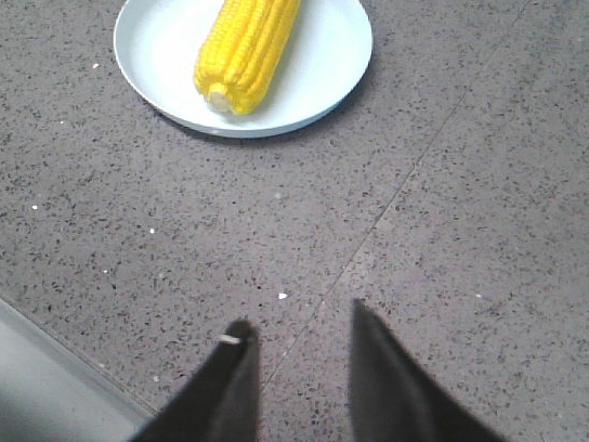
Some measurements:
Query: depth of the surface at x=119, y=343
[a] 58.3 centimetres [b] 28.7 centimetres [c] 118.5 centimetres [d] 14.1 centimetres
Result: b
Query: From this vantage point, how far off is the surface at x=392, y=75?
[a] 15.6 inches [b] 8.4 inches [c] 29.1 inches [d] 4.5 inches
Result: a
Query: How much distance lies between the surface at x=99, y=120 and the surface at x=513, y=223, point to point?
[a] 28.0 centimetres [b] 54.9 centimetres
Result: a
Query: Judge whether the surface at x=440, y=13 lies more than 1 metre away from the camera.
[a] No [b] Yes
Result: a
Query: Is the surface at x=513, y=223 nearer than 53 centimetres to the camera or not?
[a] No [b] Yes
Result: b
